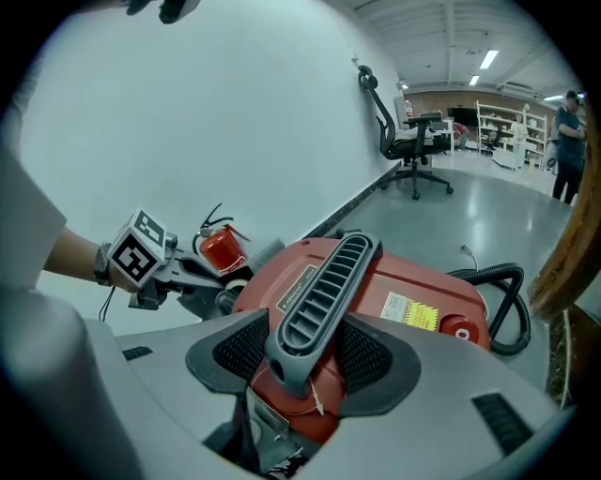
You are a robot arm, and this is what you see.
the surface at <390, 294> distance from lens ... 10.9 centimetres
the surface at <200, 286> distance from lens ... 20.1 centimetres
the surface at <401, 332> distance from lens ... 6.2 centimetres
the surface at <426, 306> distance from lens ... 8.9 centimetres
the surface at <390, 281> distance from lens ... 11.8 centimetres
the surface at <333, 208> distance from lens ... 95.0 centimetres
